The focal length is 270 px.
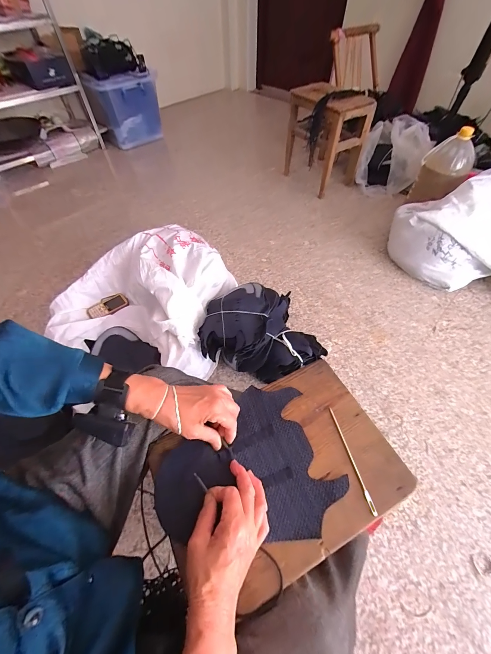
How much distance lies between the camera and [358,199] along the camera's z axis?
58.55 inches

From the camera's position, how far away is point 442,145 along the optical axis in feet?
3.825

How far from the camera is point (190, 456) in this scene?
1.331 feet

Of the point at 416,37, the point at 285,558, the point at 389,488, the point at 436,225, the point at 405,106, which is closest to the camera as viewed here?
the point at 285,558

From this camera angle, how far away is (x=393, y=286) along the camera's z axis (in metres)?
1.149

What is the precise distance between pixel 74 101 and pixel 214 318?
2101mm

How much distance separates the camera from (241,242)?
1.303m

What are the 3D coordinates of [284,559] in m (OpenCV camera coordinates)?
(0.049, 0.288, 0.333)

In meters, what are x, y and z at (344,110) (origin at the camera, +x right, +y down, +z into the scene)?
(0.438, -0.952, 1.186)

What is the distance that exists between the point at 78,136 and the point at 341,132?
1.643 m

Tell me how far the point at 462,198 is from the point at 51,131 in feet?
7.837

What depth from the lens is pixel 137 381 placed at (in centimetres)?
35.5

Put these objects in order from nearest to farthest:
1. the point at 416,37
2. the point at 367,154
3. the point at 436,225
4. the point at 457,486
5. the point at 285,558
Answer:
1. the point at 285,558
2. the point at 457,486
3. the point at 436,225
4. the point at 367,154
5. the point at 416,37

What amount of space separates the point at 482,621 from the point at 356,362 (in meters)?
0.646

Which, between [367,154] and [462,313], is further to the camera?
[367,154]

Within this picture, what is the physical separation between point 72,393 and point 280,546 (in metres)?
0.319

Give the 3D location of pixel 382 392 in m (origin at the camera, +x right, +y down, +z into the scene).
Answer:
(0.452, 0.215, 0.888)

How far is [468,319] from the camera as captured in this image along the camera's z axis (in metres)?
1.057

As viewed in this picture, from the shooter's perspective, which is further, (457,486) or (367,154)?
(367,154)

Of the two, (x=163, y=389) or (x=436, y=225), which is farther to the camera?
(x=436, y=225)

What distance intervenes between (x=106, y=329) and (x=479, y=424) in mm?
1212

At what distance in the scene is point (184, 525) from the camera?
0.358 m

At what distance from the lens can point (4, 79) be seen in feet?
5.484
